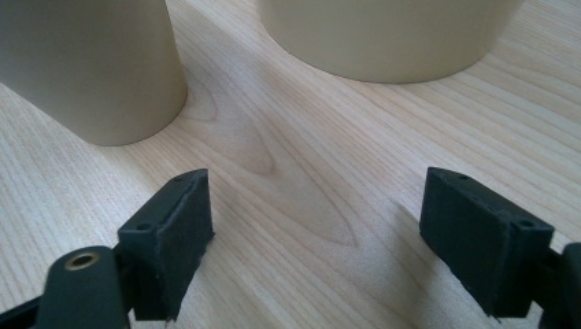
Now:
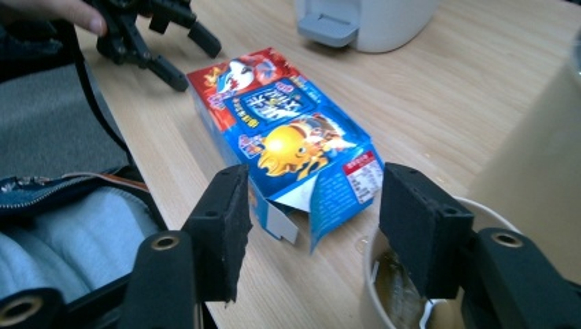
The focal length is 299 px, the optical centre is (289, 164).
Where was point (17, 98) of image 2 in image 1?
out of view
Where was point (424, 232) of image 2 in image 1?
on the gripper
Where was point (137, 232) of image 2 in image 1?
out of view
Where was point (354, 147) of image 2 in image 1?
out of view
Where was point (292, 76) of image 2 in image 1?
out of view
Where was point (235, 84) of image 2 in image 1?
out of view
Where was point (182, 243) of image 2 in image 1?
on the gripper
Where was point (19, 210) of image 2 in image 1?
out of view
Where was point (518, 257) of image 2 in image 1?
on the gripper
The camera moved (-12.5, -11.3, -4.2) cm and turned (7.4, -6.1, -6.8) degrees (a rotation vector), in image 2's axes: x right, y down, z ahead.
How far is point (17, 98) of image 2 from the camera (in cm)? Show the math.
Match in image 1: out of view, so can't triangulate
Depth by eye ≈ 141.5 cm
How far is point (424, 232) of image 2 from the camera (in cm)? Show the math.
Match in image 1: it moves with the camera, so can't triangulate
Depth by eye ≈ 7.6 cm
